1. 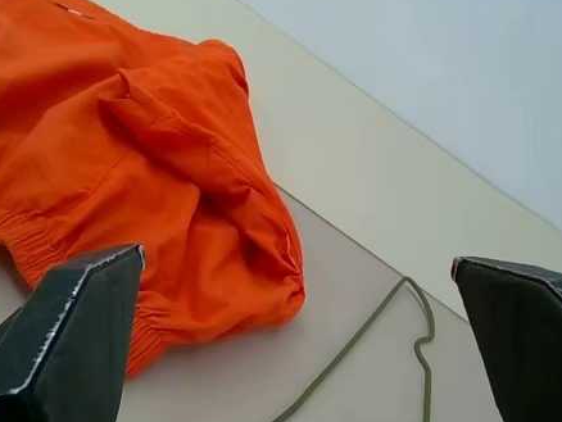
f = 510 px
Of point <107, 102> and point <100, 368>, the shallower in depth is point <100, 368>.
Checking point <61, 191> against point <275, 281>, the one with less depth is point <61, 191>.
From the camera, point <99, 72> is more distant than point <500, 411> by 24.7 cm.
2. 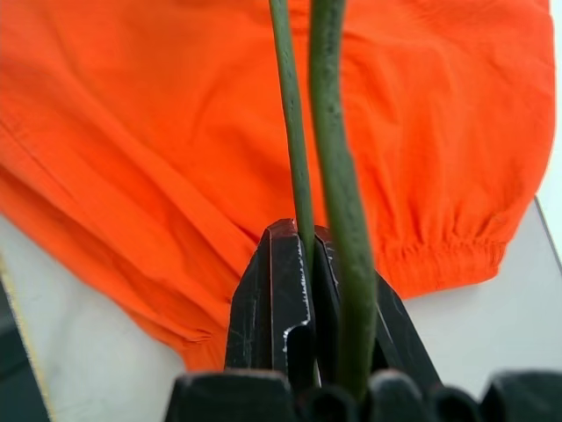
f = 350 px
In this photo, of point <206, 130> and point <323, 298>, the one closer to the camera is point <323, 298>.
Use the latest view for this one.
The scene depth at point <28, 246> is 18.2 cm.
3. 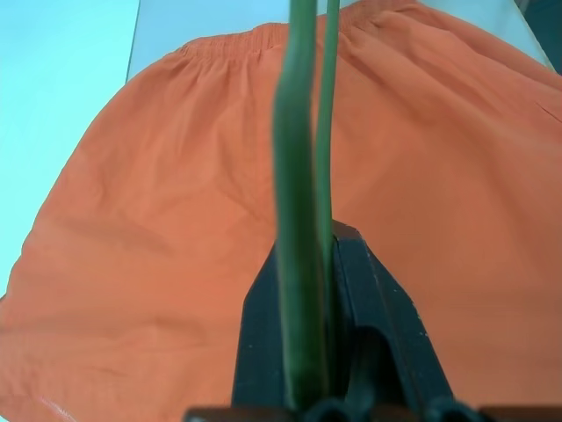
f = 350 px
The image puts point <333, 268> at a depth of 7.2 cm.
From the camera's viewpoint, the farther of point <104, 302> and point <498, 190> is point <104, 302>.
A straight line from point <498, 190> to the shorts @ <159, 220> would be 23.0 cm long.
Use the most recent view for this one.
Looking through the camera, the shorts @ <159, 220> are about 26.3 cm away.
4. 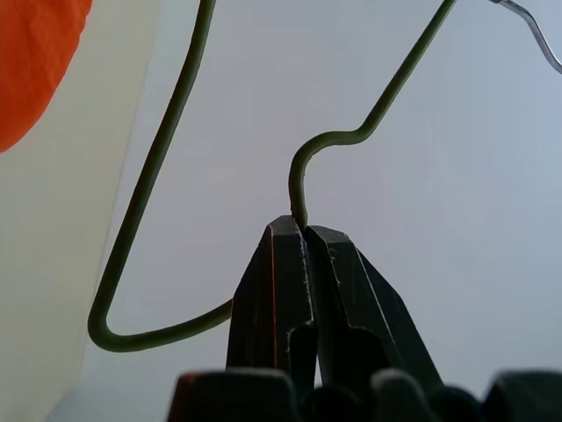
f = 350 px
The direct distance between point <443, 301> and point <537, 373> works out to 65.4 cm.
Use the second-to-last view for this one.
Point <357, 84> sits 26.5 cm from the camera.
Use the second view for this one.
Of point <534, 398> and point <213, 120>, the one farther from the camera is point <213, 120>.
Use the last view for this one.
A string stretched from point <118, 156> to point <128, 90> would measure 9.8 cm.
